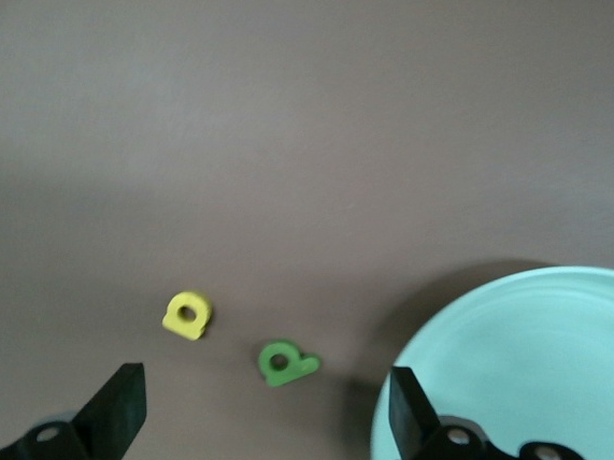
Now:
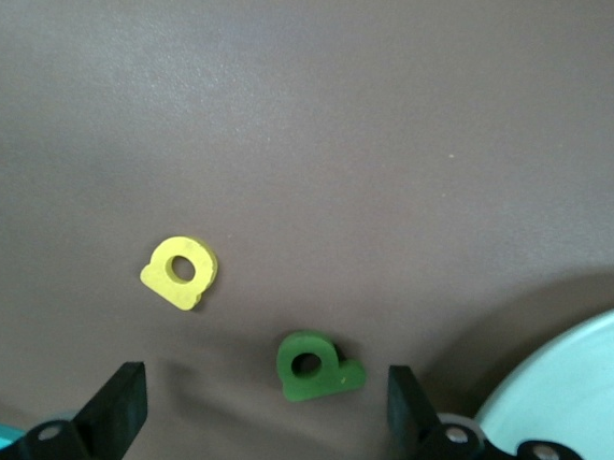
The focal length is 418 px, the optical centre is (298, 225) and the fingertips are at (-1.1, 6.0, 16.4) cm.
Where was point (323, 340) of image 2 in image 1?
[288, 343]
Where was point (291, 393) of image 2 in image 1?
[271, 381]
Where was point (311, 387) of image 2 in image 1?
[284, 375]
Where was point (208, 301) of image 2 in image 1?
[208, 330]
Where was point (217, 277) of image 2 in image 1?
[212, 314]
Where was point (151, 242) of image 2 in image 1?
[165, 299]
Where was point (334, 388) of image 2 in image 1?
[300, 374]
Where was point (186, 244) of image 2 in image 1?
[188, 296]
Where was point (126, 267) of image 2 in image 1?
[152, 318]
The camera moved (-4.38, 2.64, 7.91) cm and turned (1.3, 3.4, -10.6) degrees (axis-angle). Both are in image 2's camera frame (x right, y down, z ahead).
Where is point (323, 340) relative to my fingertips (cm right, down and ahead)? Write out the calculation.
Match in image 1: (288, 343)
Lens distortion: small
With the camera's turn undone = (288, 343) rotated by (-1.3, -3.4, 10.6) degrees = (240, 348)
Shift in x = 240 - 323 = -83 px
Pixels from centre = 240 - 298 = -58 px
Depth = (focal length * move right - pixels from centre * move ahead) / shift = (418 * (-4.38) - (-58) * 7.91) / (-83) = (-1830.84 - (-458.78)) / (-83) = -1372.06 / (-83) = 16.5 cm
Right of the camera = (x - centre x) * depth / focal length = (323 - 298) * 16.5 / 418 = 1.0 cm
Down from the camera = (y - centre y) * depth / focal length = (340 - 225) * 16.5 / 418 = 4.5 cm
From the fingertips = (right, down, depth) - fingertips = (1.0, 4.5, 16.5) - (-1.1, 6.0, 16.4) = (2.1, -1.5, 0.1) cm
Between the fingers? maybe
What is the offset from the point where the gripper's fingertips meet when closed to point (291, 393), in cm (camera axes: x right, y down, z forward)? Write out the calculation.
Match in image 1: (271, 381)
Lens distortion: small
With the camera's turn undone = (271, 381) rotated by (-1.3, -3.4, 10.6) degrees = (216, 383)
Shift in x = 216 - 291 = -75 px
Pixels from centre = 216 - 298 = -82 px
Depth = (focal length * move right - pixels from centre * move ahead) / shift = (418 * (-4.38) - (-82) * 7.91) / (-75) = (-1830.84 - (-648.62)) / (-75) = -1182.22 / (-75) = 15.8 cm
Right of the camera = (x - centre x) * depth / focal length = (291 - 298) * 15.8 / 418 = -0.3 cm
Down from the camera = (y - centre y) * depth / focal length = (393 - 225) * 15.8 / 418 = 6.4 cm
From the fingertips = (right, down, depth) - fingertips = (-0.3, 6.4, 15.8) - (-1.1, 6.0, 16.4) = (0.8, 0.4, -0.6) cm
Between the fingers? yes
